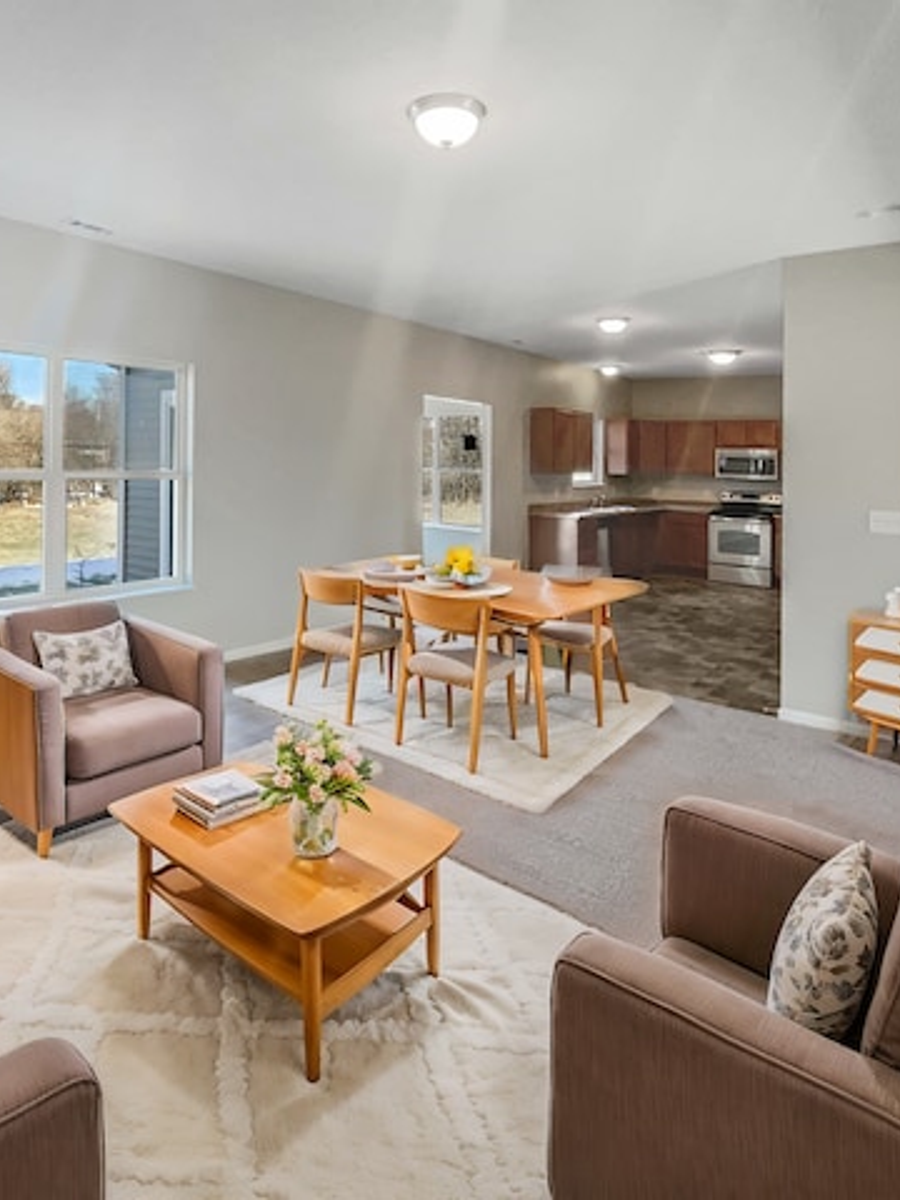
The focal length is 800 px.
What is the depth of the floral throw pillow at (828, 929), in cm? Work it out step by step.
Edge pixels: (860, 840), (804, 1028)
True span ≈ 32.0 cm
Span in the image = sqrt((860 - 804)^2 + (1028 - 840)^2) = 196 px
Depth = focal length * true span / span in the image = 800 * 32.0 / 196 = 130.6 cm
